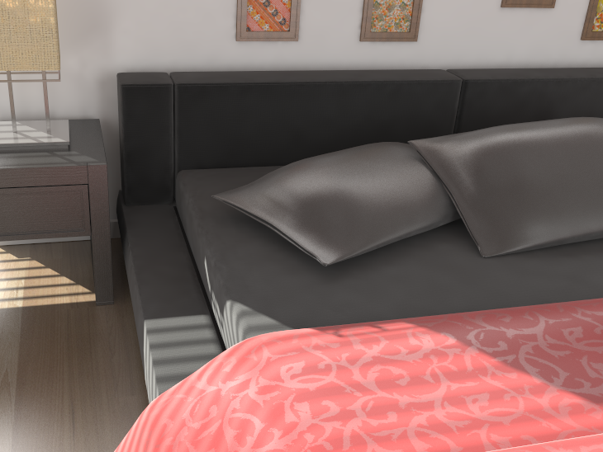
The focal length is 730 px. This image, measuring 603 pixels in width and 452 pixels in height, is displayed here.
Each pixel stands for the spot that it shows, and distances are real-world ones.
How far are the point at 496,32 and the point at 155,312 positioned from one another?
157cm

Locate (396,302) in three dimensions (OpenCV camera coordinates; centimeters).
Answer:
(20, 16, 157)

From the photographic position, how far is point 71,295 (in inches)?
81.8

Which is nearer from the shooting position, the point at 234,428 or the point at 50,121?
the point at 234,428

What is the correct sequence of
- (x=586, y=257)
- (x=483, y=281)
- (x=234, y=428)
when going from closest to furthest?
1. (x=234, y=428)
2. (x=483, y=281)
3. (x=586, y=257)

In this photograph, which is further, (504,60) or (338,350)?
(504,60)

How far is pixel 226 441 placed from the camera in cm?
119

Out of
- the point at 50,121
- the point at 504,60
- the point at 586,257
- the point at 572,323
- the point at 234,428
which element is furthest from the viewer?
the point at 504,60

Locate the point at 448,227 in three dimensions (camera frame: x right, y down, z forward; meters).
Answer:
(0.39, 0.00, 1.94)

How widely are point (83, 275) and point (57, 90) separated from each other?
565 millimetres

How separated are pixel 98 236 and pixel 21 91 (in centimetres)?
56

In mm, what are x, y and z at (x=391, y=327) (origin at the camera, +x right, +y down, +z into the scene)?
(173, 196, 1424)

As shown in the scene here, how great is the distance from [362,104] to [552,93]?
670 mm

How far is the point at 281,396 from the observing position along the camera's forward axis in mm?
1219

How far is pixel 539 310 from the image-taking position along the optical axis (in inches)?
59.7

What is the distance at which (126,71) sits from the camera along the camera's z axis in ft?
7.31

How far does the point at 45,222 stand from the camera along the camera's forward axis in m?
1.90

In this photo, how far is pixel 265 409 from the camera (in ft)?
3.94

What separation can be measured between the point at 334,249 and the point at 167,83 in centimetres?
77

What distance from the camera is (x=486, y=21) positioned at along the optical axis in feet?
8.23

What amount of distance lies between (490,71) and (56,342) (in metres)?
1.61

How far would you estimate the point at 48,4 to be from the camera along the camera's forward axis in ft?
5.93
